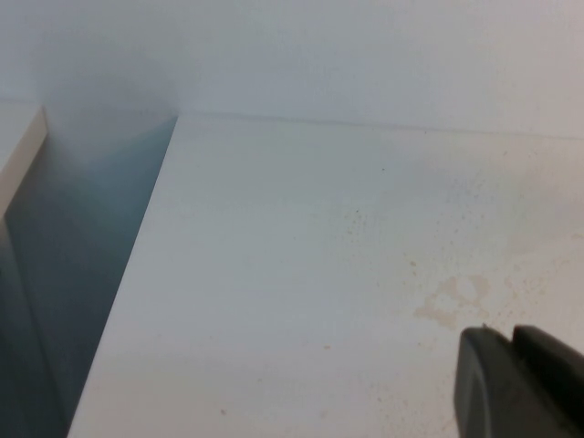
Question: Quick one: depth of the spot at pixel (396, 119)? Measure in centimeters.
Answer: 59.7 cm

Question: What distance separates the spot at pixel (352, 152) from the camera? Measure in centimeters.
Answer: 56.0 cm

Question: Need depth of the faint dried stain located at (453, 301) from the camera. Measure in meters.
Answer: 0.401 m

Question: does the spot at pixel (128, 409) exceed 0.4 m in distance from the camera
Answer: No

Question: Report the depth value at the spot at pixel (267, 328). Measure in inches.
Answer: 14.5 in

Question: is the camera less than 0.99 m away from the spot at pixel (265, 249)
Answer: Yes

